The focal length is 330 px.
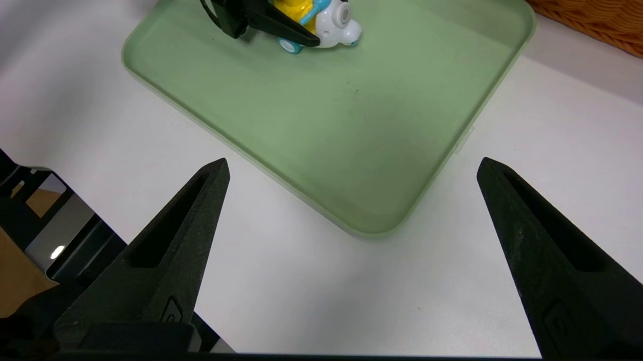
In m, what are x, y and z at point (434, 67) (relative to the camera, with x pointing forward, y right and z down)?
(0.313, 0.106, -0.111)

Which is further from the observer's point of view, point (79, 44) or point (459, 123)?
point (79, 44)

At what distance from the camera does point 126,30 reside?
405mm

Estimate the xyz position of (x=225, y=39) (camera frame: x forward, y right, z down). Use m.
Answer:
(0.368, -0.112, -0.163)

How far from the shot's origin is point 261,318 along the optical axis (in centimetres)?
28.4

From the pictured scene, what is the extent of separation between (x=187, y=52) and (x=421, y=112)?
27.2cm

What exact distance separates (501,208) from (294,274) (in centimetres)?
22.0

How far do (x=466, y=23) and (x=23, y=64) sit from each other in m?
0.542

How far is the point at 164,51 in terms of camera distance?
1.251 feet

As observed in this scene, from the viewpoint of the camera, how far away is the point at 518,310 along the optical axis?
0.249 meters

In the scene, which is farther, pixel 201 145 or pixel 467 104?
pixel 201 145

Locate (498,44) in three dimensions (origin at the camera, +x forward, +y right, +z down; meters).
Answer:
(0.307, 0.165, -0.131)

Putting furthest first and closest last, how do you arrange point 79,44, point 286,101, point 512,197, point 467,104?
point 79,44, point 286,101, point 467,104, point 512,197

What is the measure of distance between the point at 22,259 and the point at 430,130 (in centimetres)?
57.8

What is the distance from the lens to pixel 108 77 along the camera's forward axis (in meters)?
0.389

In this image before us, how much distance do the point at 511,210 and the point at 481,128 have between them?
0.226 metres

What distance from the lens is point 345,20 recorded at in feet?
1.006

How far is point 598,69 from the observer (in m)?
0.286

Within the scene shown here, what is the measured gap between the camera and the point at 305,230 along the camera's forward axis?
29.7cm

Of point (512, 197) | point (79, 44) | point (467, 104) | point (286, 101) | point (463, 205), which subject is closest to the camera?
point (512, 197)

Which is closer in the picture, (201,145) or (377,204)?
(377,204)

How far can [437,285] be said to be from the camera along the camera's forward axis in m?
0.265

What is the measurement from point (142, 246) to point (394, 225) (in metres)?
0.229
